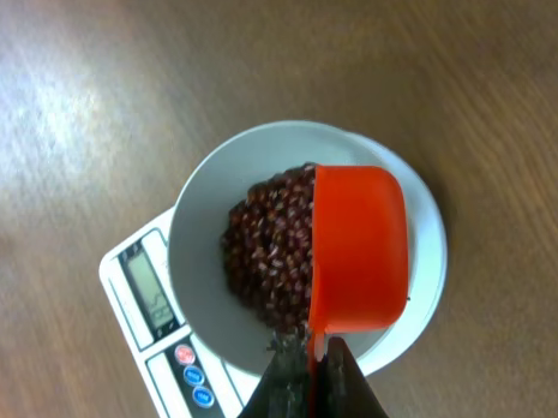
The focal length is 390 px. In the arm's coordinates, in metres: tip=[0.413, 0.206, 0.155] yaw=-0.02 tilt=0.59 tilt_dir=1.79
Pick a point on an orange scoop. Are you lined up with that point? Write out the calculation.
Orange scoop: pixel (354, 299)
Going straight down, the gripper lands at: (361, 301)
Gap right in the image: about 0.008 m
Gap up in the image: about 0.013 m
Image right, in the arm's axes = (cos(yaw), sin(yaw)) = (cos(-0.02), sin(-0.02)) = (1.000, -0.020)
Image up, in the arm's axes = (-sin(yaw), cos(yaw)) = (0.020, 1.000)
Move = gap right * image right + gap up * image up = 0.008 * (1.000, -0.020) + 0.013 * (0.020, 1.000) = (0.008, 0.013) m
Target = tip + move = (0.413, 0.206) + (0.008, 0.013) = (0.421, 0.219) m
Length of the move = sqrt(0.008^2 + 0.013^2) = 0.015 m
Lined up (within 0.02 m)? 0.015 < 0.02, so yes
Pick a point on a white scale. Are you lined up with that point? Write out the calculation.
White scale: pixel (199, 388)
Going straight down, the gripper lands at: (361, 301)
Gap right in the image: about -0.102 m
Gap up in the image: about -0.056 m
Image right, in the arm's axes = (cos(yaw), sin(yaw)) = (cos(-0.02), sin(-0.02)) = (1.000, -0.020)
Image up, in the arm's axes = (-sin(yaw), cos(yaw)) = (0.020, 1.000)
Move = gap right * image right + gap up * image up = -0.102 * (1.000, -0.020) + (-0.056) * (0.020, 1.000) = (-0.103, -0.054) m
Target = tip + move = (0.413, 0.206) + (-0.103, -0.054) = (0.310, 0.152) m
Length of the move = sqrt((-0.103)^2 + (-0.054)^2) = 0.116 m
Lined up (within 0.02 m)? 0.116 >= 0.02, so no
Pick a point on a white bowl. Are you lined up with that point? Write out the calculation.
White bowl: pixel (274, 147)
Going straight down, the gripper lands at: (361, 301)
Gap right in the image: about -0.041 m
Gap up in the image: about 0.084 m
Image right, in the arm's axes = (cos(yaw), sin(yaw)) = (cos(-0.02), sin(-0.02)) = (1.000, -0.020)
Image up, in the arm's axes = (-sin(yaw), cos(yaw)) = (0.020, 1.000)
Move = gap right * image right + gap up * image up = -0.041 * (1.000, -0.020) + 0.084 * (0.020, 1.000) = (-0.039, 0.085) m
Target = tip + move = (0.413, 0.206) + (-0.039, 0.085) = (0.374, 0.291) m
Length of the move = sqrt((-0.039)^2 + 0.085^2) = 0.094 m
Lined up (within 0.02 m)? 0.094 >= 0.02, so no
